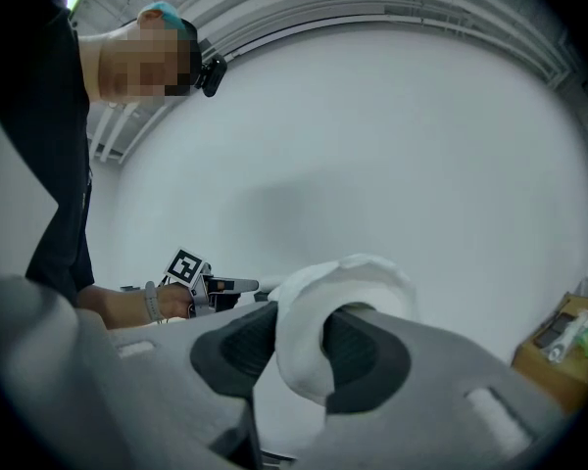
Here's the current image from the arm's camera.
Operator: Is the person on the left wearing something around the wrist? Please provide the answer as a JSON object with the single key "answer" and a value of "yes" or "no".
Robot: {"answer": "yes"}
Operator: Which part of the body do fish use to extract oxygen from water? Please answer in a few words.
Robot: Their gills
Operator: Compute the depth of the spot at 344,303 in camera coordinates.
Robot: 8.9 cm
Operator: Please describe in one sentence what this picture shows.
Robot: A wide-angle view from a gripper shows its grey and black jaws holding a white, ring-like object, while a person in dark clothing on the left holds another device in front of a plain, pale wall.
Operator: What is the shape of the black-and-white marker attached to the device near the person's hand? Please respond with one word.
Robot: Square
